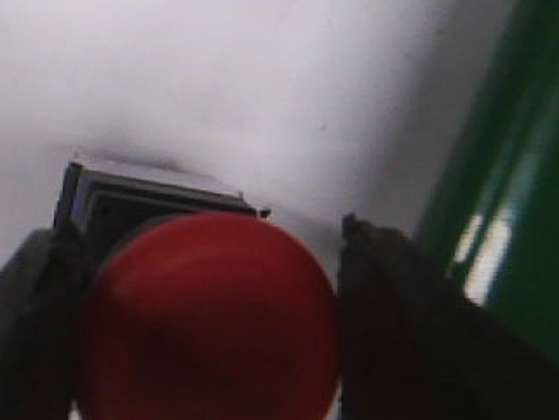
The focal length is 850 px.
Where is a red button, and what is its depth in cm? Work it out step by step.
Location: (208, 375)
Opposite edges: (80, 353), (336, 353)
Size in pixels = 336 − 80 = 256 px
True size ≈ 3.5 cm
Distance = focal length × true size ÷ size in pixels = 850 × 3.5 ÷ 256 = 11.6 cm
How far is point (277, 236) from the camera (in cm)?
11.8
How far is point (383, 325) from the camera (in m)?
0.10
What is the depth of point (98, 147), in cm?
20.5
